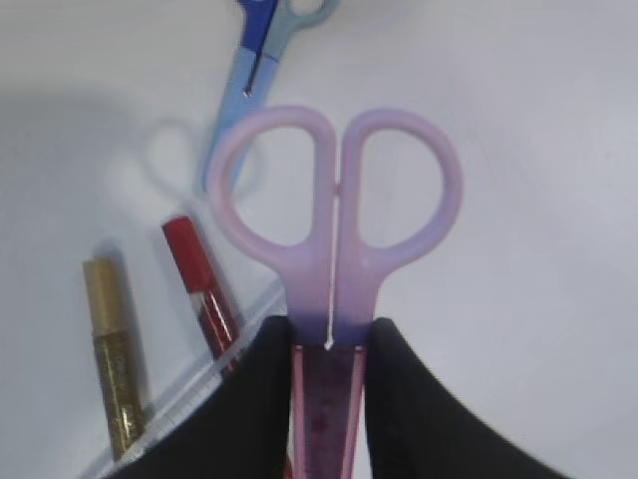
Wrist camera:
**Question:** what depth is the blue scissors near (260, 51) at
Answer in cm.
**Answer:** 23.4 centimeters.

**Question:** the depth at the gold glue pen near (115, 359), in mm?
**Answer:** 211 millimeters.

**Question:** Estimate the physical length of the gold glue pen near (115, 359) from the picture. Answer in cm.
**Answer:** 8.2 centimeters.

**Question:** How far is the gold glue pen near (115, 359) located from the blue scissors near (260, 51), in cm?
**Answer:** 15.3 centimeters.

